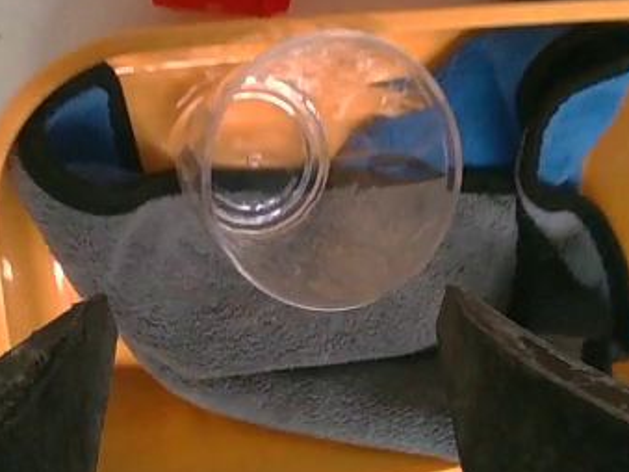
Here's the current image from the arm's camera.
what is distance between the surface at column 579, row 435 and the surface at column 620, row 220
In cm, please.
23.4

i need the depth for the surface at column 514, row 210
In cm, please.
29.6

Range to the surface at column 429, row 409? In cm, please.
26.6

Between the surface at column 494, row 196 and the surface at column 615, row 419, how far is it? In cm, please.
21.0

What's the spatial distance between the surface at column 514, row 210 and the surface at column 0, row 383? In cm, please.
23.7

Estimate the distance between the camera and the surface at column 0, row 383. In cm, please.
9.4

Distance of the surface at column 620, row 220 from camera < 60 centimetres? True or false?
True

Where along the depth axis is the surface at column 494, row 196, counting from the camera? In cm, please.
28.9

